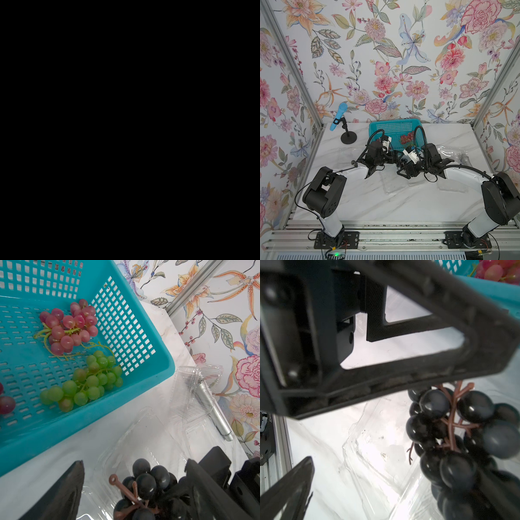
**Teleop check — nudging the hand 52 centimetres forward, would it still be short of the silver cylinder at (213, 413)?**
no

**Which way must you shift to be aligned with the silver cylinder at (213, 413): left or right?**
right

